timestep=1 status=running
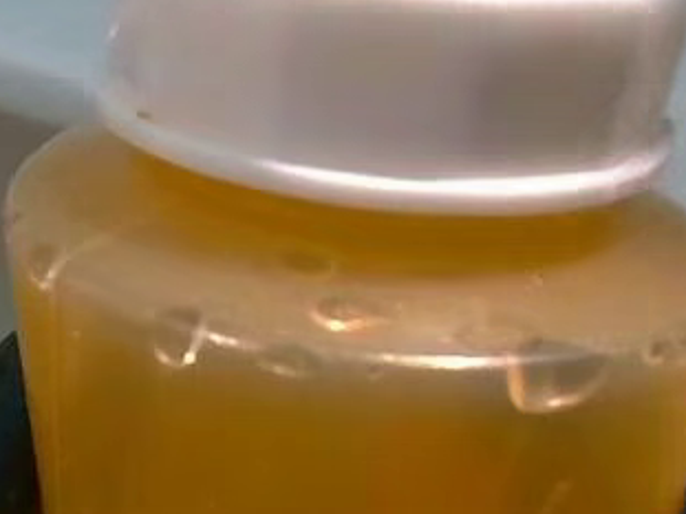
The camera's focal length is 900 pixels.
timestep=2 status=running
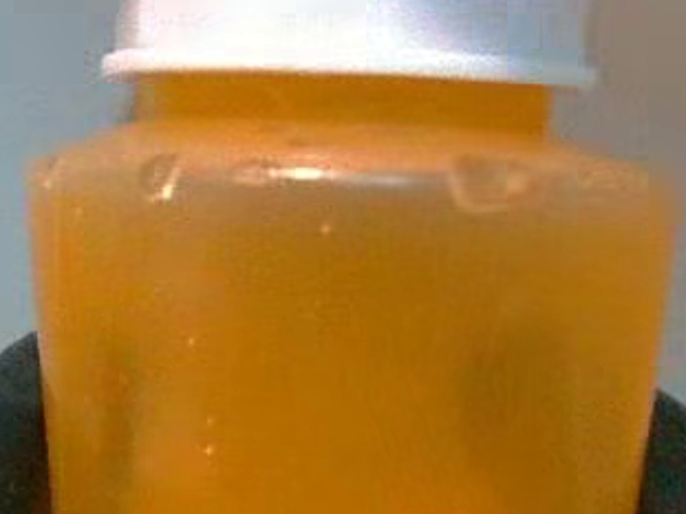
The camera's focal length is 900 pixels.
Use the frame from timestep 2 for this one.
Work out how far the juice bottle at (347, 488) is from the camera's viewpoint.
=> 0.060 metres
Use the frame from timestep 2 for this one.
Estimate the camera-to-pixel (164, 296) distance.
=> 0.059 metres
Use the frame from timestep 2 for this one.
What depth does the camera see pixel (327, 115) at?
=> 0.064 metres
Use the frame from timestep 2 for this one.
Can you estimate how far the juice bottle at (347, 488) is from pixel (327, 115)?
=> 0.026 metres
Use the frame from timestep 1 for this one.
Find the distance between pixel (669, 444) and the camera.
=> 0.063 metres
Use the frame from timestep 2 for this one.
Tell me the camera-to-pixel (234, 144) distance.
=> 0.061 metres
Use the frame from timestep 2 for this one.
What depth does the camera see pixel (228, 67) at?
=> 0.065 metres
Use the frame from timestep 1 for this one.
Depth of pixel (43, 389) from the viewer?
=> 0.058 metres
